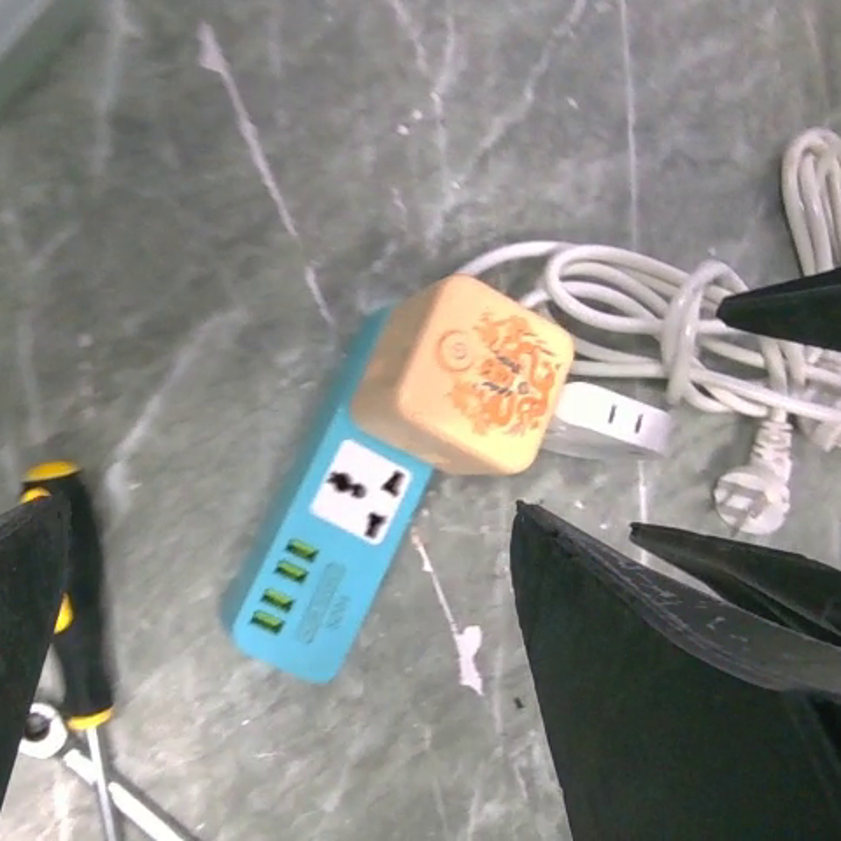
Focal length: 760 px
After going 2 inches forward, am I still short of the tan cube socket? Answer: Yes
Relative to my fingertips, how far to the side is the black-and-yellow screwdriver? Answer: 3.3 inches to the left to line up with the black-and-yellow screwdriver.
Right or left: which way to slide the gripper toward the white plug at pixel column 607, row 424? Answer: Right for the white plug at pixel column 607, row 424.
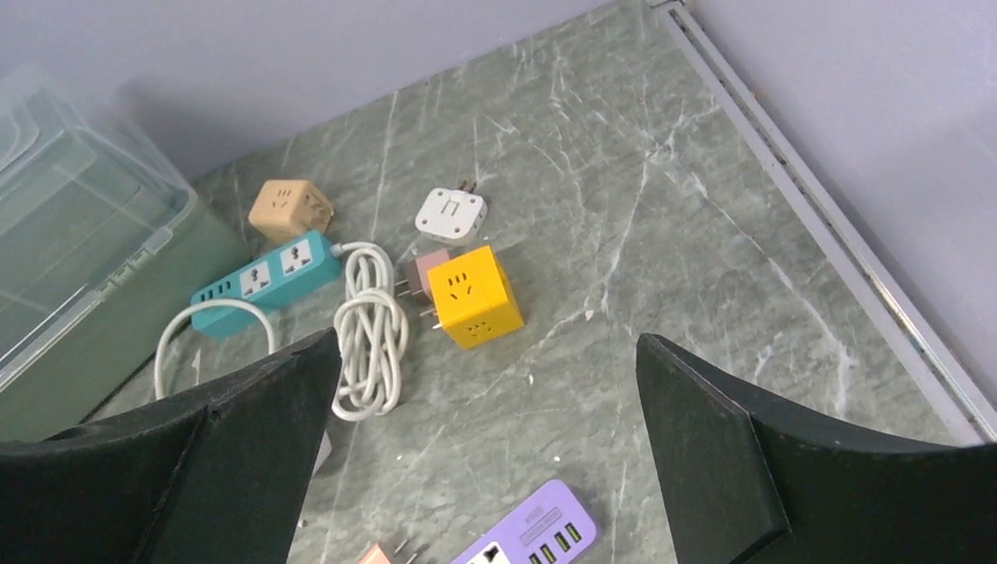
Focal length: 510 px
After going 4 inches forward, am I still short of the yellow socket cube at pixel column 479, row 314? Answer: Yes
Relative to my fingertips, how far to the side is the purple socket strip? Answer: 1.2 inches to the right to line up with the purple socket strip.
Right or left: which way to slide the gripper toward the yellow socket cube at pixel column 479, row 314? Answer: Left for the yellow socket cube at pixel column 479, row 314.
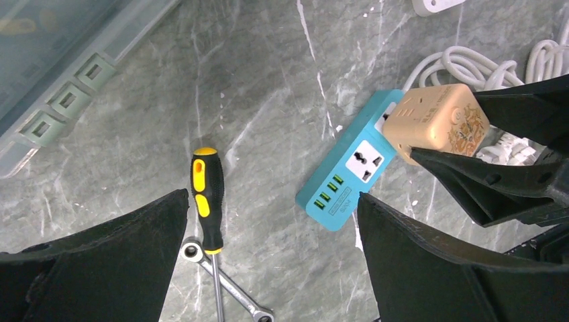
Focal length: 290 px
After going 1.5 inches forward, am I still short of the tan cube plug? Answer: Yes
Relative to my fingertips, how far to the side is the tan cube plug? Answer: 4.9 inches to the right to line up with the tan cube plug.
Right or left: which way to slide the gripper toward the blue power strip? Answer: Right for the blue power strip.
